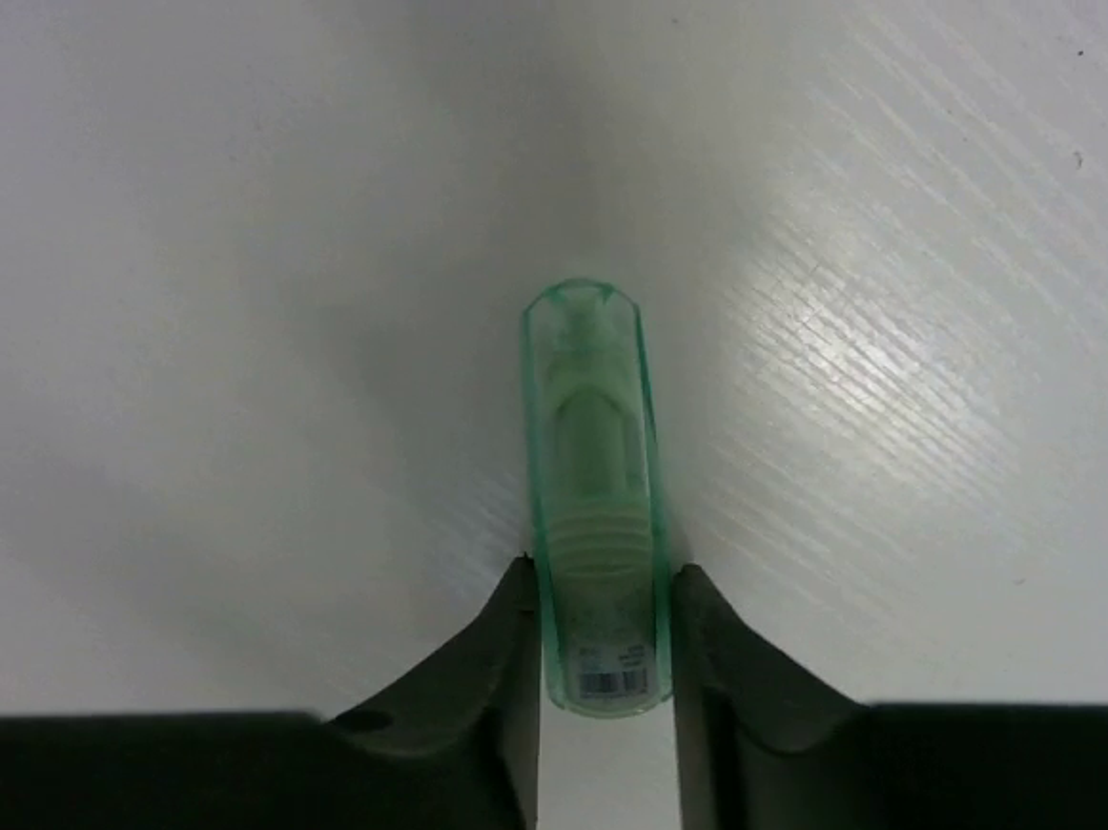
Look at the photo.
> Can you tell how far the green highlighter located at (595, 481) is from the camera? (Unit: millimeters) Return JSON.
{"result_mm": 129}
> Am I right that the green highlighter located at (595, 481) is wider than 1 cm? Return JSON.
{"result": true}
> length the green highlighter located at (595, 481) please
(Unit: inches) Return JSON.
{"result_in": 3.1}
